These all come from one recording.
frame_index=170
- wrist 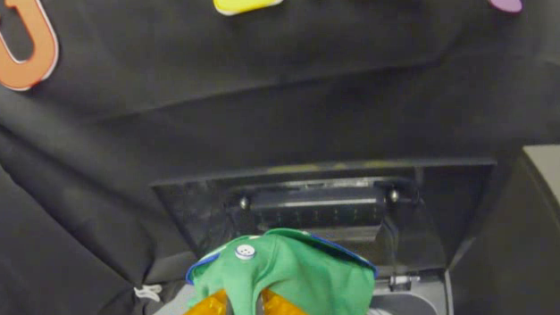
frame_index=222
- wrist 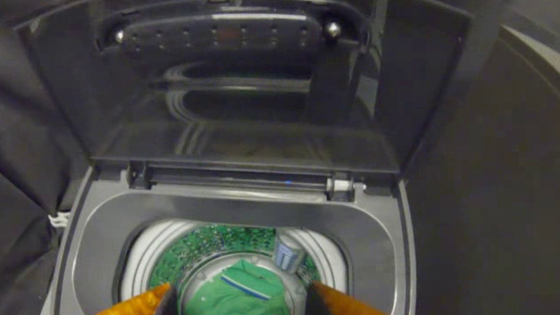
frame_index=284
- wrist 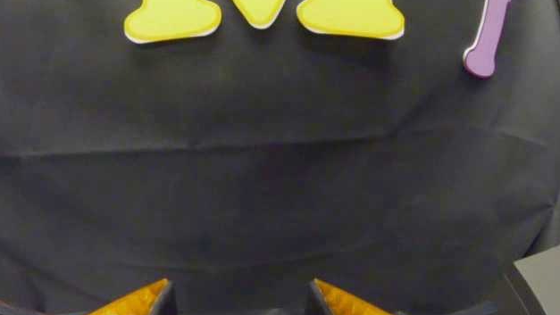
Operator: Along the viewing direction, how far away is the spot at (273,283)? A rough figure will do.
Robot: roughly 58 centimetres
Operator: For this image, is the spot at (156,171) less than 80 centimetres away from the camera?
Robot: yep
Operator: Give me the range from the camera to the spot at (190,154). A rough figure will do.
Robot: roughly 39 centimetres
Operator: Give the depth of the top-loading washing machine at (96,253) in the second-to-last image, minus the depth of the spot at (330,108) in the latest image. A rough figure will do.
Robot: -15 centimetres
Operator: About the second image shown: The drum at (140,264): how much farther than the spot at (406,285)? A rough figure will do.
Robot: roughly 6 centimetres
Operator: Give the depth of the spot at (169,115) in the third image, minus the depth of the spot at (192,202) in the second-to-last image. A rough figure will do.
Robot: 8 centimetres
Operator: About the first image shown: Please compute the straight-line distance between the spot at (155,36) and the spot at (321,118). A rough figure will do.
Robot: roughly 38 centimetres
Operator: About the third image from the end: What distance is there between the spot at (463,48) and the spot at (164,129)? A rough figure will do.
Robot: roughly 69 centimetres
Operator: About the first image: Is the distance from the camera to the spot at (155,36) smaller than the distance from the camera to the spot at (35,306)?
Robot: yep
